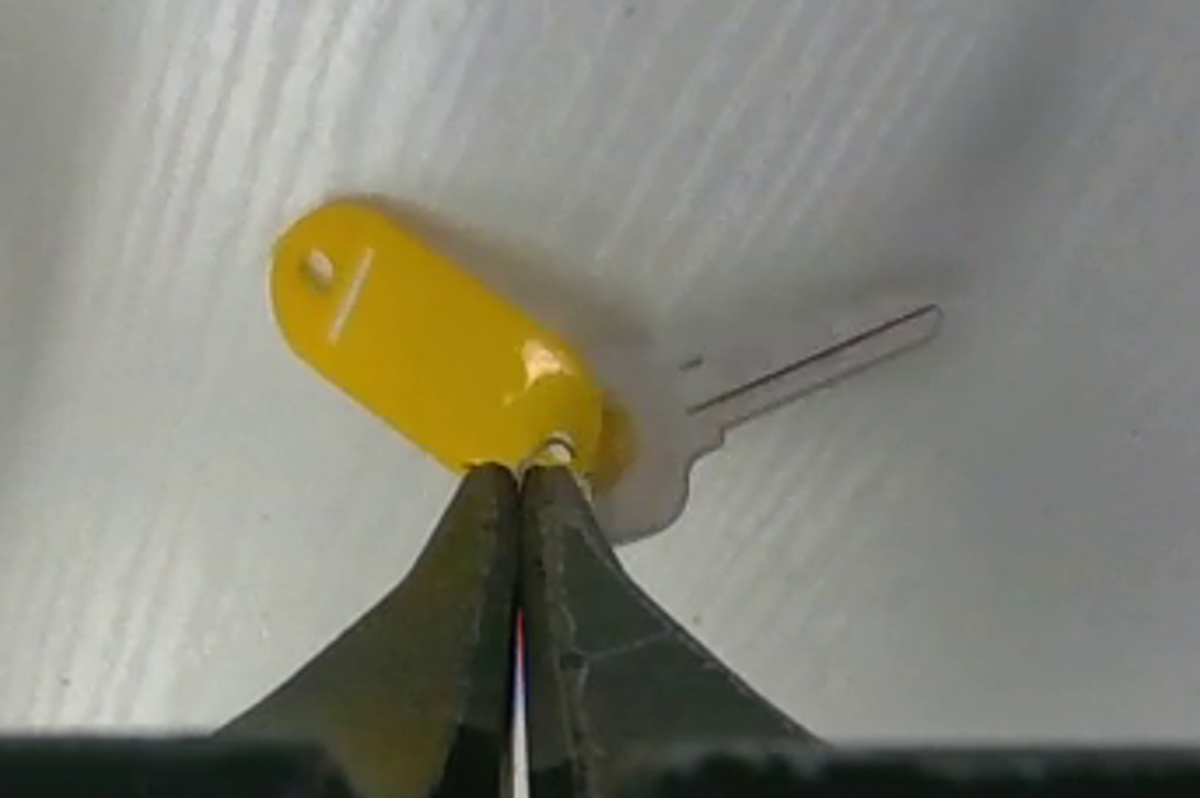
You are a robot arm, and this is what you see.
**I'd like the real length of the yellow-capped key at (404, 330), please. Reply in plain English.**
End to end, the yellow-capped key at (404, 330) spans about 1.9 inches.

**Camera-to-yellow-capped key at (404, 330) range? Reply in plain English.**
From where the picture was taken, the yellow-capped key at (404, 330) is about 6.7 inches away.

